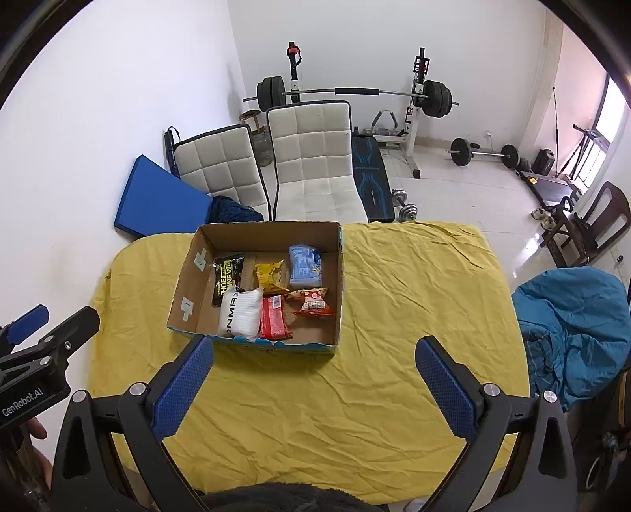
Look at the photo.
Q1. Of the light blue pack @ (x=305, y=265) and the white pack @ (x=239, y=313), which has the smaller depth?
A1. the white pack

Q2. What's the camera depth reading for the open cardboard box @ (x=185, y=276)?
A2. 47 cm

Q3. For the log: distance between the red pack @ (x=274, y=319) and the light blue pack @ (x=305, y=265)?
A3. 13 cm

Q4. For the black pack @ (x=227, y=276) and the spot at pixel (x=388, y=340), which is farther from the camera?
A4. the black pack @ (x=227, y=276)

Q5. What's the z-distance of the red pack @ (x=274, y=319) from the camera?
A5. 47 cm

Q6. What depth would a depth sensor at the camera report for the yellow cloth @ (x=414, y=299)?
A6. 50 cm

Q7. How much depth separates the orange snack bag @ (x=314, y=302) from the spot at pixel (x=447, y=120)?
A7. 134 cm

